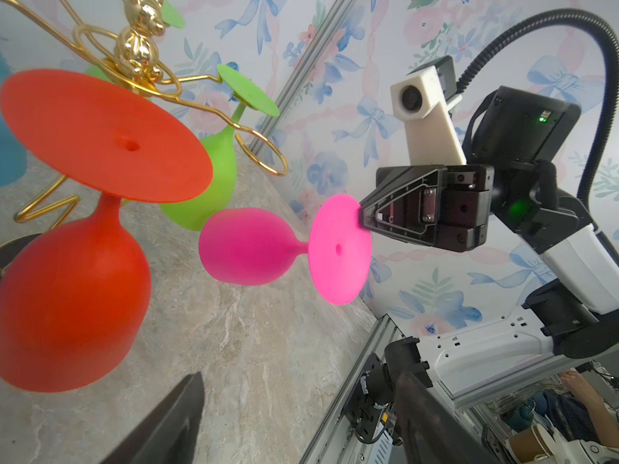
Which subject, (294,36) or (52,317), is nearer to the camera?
(52,317)

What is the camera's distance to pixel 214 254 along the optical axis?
255 millimetres

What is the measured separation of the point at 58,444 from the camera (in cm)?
23.7

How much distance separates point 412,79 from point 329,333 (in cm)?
51.2

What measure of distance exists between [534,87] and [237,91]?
2.250 ft

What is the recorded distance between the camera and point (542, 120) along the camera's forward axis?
0.809 feet

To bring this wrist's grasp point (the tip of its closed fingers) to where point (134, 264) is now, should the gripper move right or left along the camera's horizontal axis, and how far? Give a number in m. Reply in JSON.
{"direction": "left", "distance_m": 0.104}

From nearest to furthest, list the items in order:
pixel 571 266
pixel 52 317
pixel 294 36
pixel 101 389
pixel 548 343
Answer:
pixel 52 317
pixel 101 389
pixel 571 266
pixel 548 343
pixel 294 36

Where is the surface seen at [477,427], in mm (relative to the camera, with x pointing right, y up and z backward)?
(480, -524, -749)

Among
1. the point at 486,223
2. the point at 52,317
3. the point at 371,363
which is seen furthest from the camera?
the point at 371,363

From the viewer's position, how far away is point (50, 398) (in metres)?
0.252

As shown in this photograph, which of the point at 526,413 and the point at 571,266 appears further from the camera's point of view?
the point at 526,413

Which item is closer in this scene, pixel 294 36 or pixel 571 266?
pixel 571 266

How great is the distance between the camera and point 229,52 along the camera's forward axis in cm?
66.6

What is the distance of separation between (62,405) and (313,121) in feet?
2.808

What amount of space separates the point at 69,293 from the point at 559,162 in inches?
32.82

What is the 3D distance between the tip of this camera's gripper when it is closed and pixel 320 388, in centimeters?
45.2

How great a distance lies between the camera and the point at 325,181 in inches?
35.09

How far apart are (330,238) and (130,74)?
0.174 metres

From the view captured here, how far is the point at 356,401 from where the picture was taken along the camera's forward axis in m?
0.511

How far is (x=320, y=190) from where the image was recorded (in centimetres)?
90.3

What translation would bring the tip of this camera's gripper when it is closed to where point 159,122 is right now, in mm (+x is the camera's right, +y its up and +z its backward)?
(-74, 106, -42)

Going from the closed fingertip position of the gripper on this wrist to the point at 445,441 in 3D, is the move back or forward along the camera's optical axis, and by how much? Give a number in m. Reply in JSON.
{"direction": "back", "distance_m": 0.029}

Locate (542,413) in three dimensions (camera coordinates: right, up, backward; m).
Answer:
(1.073, -0.786, -1.225)

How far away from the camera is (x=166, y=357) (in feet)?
1.140

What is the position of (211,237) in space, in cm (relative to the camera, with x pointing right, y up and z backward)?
(-9.9, -0.6, -25.7)

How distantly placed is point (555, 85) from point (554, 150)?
0.483 m
